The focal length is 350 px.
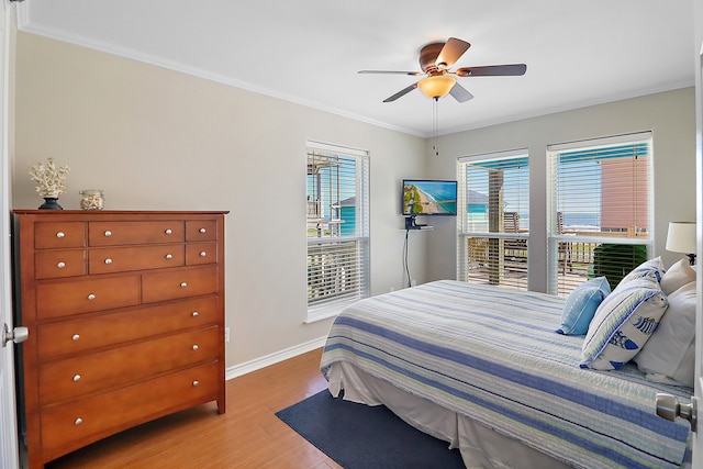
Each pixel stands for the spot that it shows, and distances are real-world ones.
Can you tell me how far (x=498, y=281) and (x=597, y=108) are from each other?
7.23 ft

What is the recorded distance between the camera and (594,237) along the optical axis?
12.2ft

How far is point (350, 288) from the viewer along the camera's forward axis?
4.23m

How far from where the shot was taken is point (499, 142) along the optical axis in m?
4.28

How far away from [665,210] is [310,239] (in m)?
3.36

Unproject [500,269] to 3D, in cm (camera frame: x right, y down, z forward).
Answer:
(190, 45, 447)

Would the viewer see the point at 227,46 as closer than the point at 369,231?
Yes

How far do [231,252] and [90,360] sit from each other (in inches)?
49.4

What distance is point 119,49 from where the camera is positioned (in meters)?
2.39

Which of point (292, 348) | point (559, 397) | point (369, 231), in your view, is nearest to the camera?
point (559, 397)

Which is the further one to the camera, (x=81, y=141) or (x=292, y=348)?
(x=292, y=348)

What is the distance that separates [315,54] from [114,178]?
5.44ft

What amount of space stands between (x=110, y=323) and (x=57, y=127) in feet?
4.21

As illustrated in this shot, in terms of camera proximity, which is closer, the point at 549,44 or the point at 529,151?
the point at 549,44

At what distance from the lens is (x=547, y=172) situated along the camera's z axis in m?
3.92

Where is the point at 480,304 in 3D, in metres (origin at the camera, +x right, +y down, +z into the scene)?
(1.02, 0.56, 2.77)

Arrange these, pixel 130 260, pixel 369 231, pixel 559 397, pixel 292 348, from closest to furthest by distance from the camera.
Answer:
pixel 559 397 < pixel 130 260 < pixel 292 348 < pixel 369 231

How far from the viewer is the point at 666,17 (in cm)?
209

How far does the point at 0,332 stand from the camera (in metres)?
0.91

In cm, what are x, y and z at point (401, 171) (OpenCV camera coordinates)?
(66, -83, 465)

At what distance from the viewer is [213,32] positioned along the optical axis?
223cm

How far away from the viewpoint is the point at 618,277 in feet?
11.8

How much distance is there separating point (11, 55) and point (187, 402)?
7.33 ft
